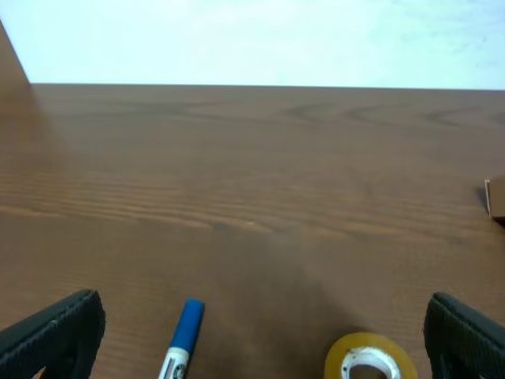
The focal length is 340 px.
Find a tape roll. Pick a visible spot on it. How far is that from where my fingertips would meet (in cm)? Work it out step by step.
Where the fingertips would meet: at (256, 311), depth ≈ 9.5 cm
Tape roll: at (363, 348), depth ≈ 21.9 cm
Ahead = object depth − fingertip depth = 21.9 − 9.5 = 12.4 cm
Right of the fingertips ≈ 6.8 cm
Down from the fingertips ≈ 6.9 cm
Distance = √(ahead² + right² + down²) = √(12.4² + 6.8² + 6.9²) = 15.7 cm
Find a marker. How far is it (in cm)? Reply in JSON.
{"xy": [180, 351], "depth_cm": 22.5}
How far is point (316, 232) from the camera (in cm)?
32.4
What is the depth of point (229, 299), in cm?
27.1
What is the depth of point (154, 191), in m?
0.383
